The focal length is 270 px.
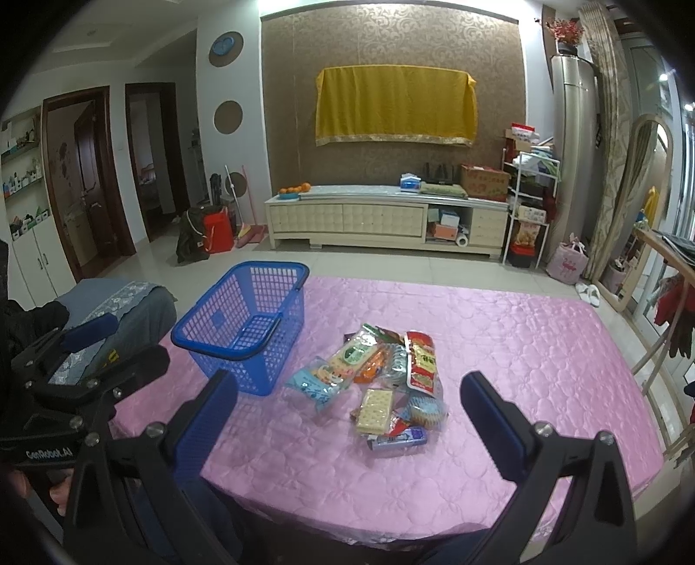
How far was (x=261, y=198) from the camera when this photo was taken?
216.6cm

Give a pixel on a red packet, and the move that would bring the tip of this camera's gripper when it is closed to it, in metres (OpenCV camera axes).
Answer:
(422, 360), offset (0.121, 0.071, 0.289)

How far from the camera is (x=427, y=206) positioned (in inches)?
64.95

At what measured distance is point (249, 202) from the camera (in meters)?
2.185

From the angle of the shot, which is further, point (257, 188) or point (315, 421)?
point (257, 188)

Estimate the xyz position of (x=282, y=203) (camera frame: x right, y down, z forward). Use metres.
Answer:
(-0.473, -0.660, 1.795)

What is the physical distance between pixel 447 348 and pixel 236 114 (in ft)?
7.753

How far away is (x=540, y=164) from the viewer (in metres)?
1.258

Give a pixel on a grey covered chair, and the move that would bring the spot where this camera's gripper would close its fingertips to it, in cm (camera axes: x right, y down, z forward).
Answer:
(130, 304), offset (-74.6, -0.6, 55.0)

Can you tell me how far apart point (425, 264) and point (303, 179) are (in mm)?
1218

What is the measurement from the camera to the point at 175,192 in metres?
3.081

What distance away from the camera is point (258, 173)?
2.029 meters

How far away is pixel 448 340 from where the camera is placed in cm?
51.8

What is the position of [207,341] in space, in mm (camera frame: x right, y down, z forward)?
(-274, 89, 461)

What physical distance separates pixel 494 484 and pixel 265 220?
2.435 metres

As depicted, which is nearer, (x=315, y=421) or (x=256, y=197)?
(x=315, y=421)

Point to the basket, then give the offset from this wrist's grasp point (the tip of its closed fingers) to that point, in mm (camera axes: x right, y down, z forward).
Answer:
[247,321], offset (-237, 25, 457)

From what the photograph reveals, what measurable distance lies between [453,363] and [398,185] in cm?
178.9

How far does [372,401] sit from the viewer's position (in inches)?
14.92

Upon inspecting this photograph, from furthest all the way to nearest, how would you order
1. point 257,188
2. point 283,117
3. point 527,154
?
1. point 257,188
2. point 283,117
3. point 527,154
